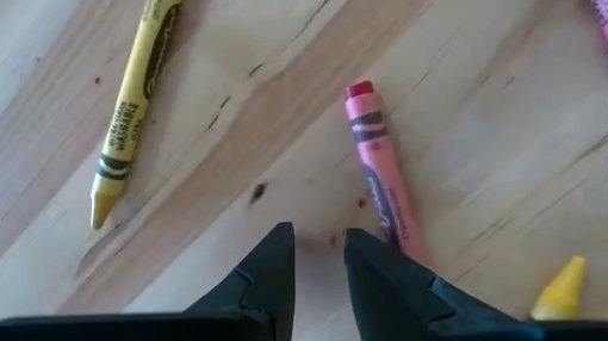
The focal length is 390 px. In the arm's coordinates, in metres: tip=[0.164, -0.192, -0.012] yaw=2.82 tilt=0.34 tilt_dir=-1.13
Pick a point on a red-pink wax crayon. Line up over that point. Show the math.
Red-pink wax crayon: pixel (383, 173)
Going straight down, the gripper lands at: (330, 240)
Gap right in the picture ≈ 0.014 m
Gap up in the picture ≈ 0.019 m
Picture right, in the arm's axes = (cos(yaw), sin(yaw)) = (cos(2.82), sin(2.82)) = (-0.949, 0.316)
Picture up, in the arm's axes = (-sin(yaw), cos(yaw)) = (-0.316, -0.949)
Move = gap right × picture right + gap up × picture up = 0.014 × (-0.949, 0.316) + 0.019 × (-0.316, -0.949) = (-0.019, -0.014) m
Target = tip + move = (0.164, -0.192) + (-0.019, -0.014) = (0.145, -0.206) m
Length of the move = √((-0.019)² + (-0.014)²) = 0.024 m
Lined up to begin with (within 0.02 m)? 0.024 ≥ 0.02, so no
